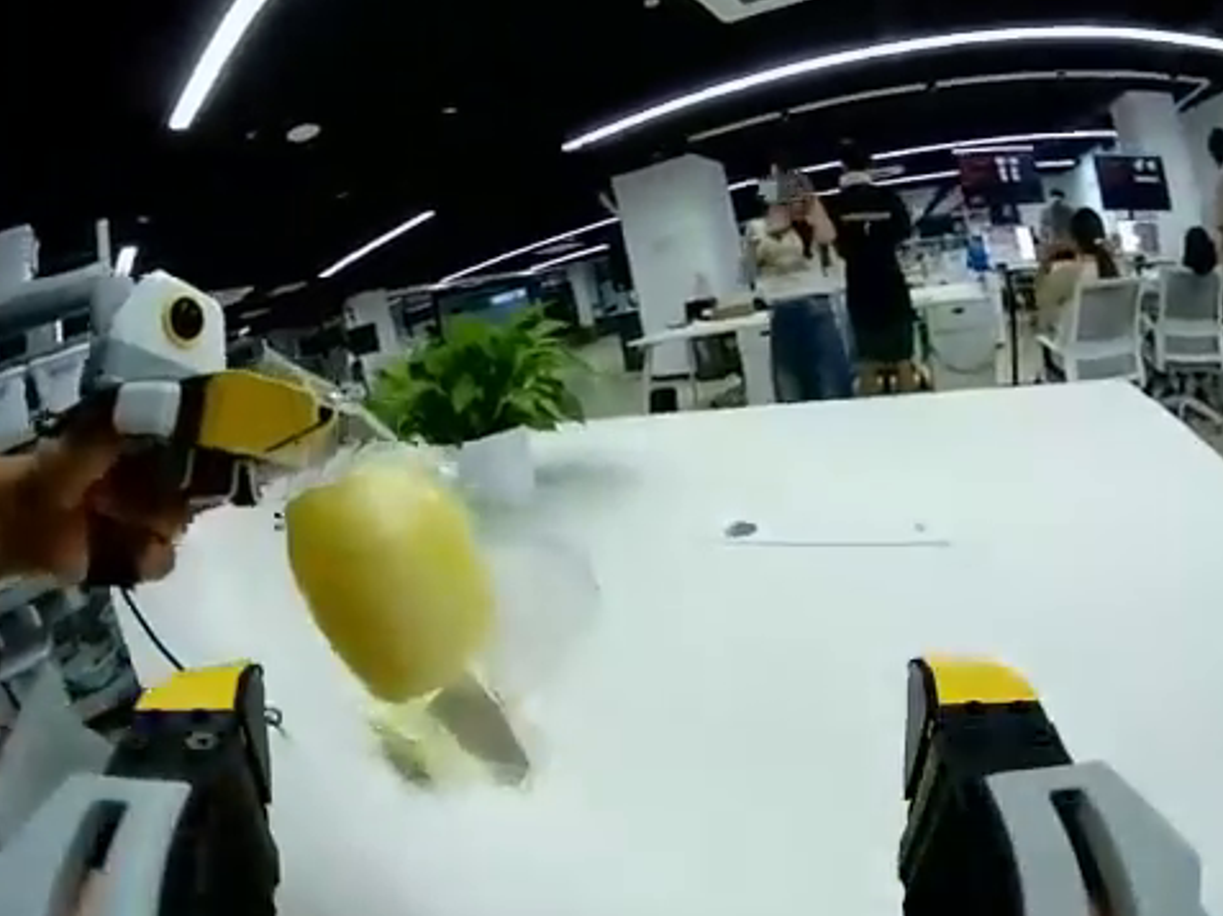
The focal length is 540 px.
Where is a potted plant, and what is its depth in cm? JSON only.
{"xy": [483, 383], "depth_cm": 83.2}
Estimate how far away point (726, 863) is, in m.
0.218
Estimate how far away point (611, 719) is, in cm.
36.4
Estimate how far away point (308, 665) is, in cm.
50.1
